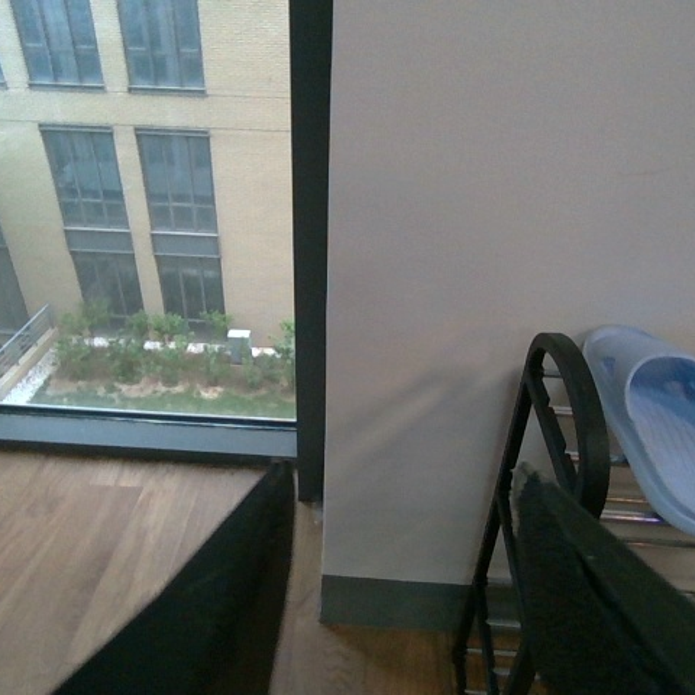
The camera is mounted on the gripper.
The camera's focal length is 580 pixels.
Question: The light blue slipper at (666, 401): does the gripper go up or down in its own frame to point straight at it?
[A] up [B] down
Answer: B

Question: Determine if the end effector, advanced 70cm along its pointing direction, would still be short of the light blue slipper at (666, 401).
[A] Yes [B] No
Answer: B

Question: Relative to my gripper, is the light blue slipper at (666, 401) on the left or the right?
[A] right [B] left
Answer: A

